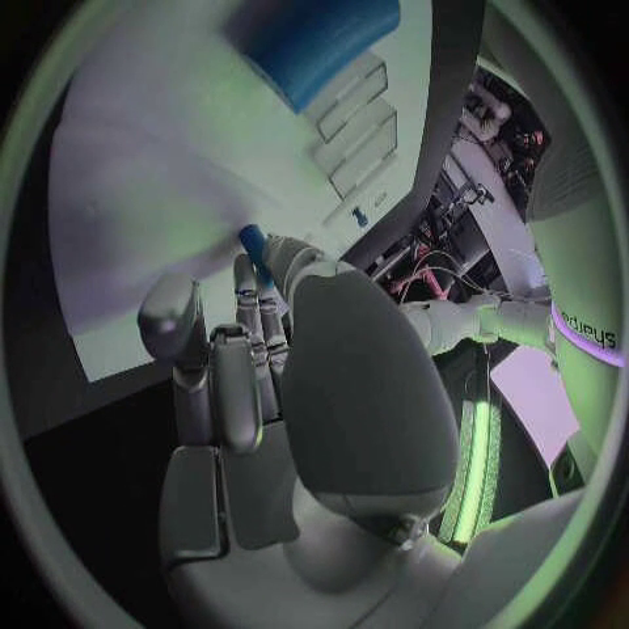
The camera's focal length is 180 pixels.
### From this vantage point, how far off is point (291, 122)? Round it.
8cm

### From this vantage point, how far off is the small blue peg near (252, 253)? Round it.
12cm

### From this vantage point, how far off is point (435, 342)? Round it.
34cm

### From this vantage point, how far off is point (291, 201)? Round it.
14cm

